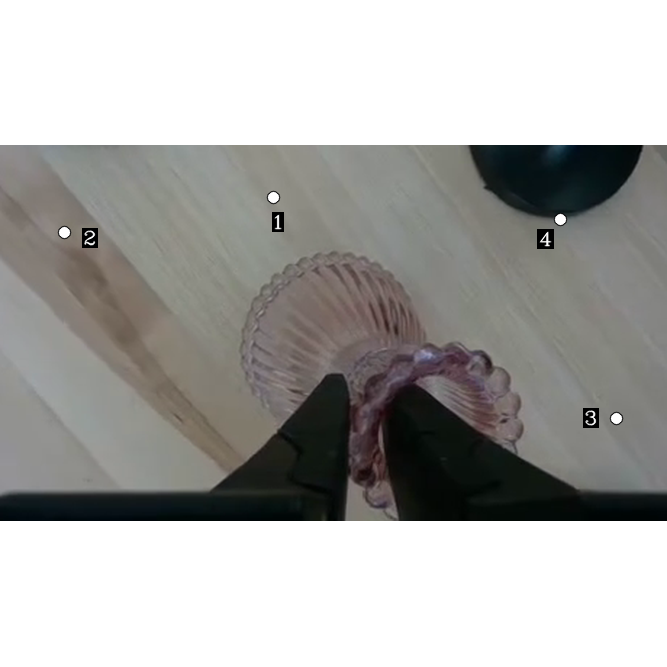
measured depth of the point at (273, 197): 9 in
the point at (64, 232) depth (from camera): 9 in
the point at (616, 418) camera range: 9 in
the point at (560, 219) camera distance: 9 in
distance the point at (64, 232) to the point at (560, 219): 10 in
